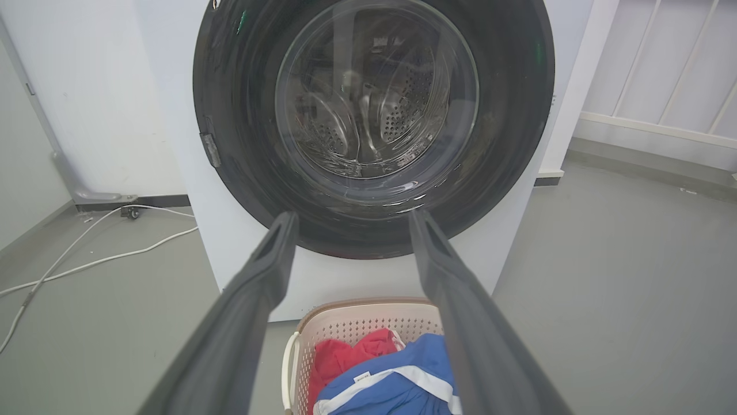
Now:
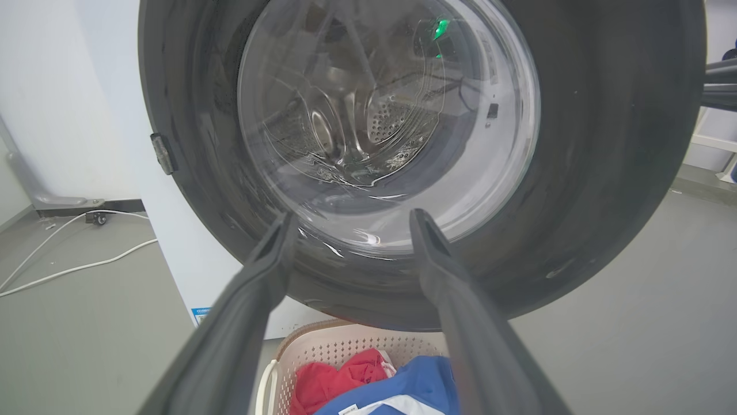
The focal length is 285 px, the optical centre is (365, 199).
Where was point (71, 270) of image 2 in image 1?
[109, 258]
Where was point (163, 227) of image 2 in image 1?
[203, 213]
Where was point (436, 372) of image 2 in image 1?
[442, 348]
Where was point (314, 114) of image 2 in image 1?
[333, 116]
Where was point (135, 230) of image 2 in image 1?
[166, 223]
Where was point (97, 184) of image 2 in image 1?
[131, 181]
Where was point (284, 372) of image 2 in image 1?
[305, 344]
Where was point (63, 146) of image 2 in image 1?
[102, 145]
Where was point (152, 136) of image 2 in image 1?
[201, 134]
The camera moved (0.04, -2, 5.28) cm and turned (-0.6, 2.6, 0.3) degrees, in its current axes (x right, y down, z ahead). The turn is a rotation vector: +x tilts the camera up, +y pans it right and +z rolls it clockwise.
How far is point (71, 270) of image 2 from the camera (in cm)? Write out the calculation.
Match in image 1: (109, 258)
Lens distortion: too large to triangulate
Estimated depth ≈ 76.1 cm
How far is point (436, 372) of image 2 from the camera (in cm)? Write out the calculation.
Match in image 1: (442, 348)
Lens distortion: small
Without the rotation = (442, 348) rotated by (0.6, -2.6, -0.3) degrees = (429, 342)
Disparity in y = 342 − 372 = -30 px
Pixels from centre = 342 − 199 = 143 px
Depth = (focal length × move down − pixels from centre × move ahead) ÷ disparity = (285 × (-2) − 143 × 5.28) ÷ (-30) = (-570 − 755.04) ÷ (-30) = -1325.04 ÷ (-30) = 44.2 cm
